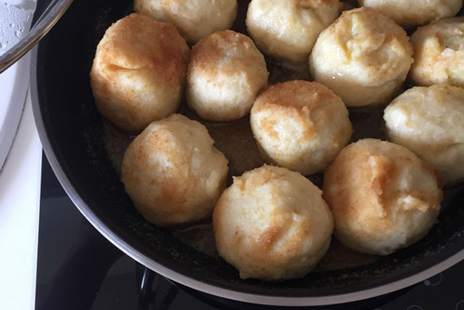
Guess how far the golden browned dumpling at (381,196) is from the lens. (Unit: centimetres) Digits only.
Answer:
39.6
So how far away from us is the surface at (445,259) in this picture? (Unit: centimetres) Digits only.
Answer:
37.6
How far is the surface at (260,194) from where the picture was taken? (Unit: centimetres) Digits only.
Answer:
40.2
